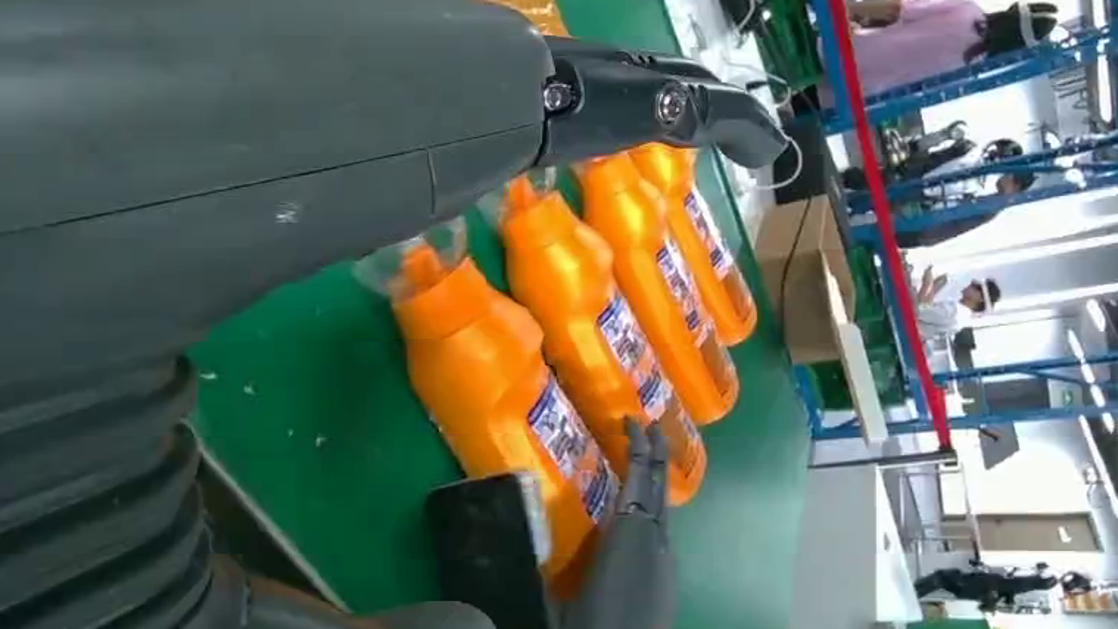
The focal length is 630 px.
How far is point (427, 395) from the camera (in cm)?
35.1
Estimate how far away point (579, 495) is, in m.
0.39
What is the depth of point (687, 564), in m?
0.58
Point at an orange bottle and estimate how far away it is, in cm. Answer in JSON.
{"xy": [508, 423], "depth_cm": 35.4}
